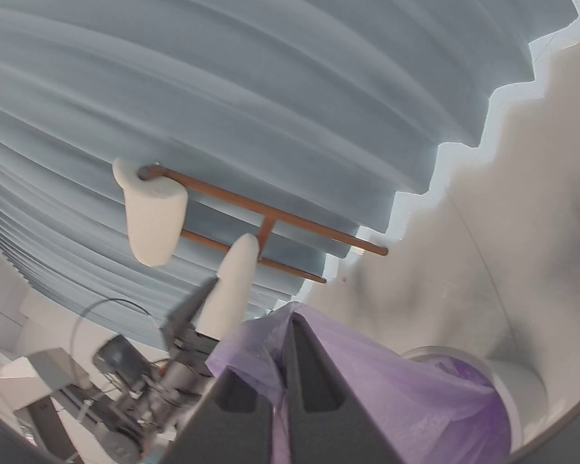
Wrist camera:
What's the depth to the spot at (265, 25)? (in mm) roughly 389 mm
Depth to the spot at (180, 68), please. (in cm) roughly 40.0 cm
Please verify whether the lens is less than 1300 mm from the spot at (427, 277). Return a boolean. true
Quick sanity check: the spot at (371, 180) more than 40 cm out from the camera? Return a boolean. true
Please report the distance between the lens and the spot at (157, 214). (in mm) roughly 594 mm
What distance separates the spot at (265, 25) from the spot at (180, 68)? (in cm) roughly 20.8 cm
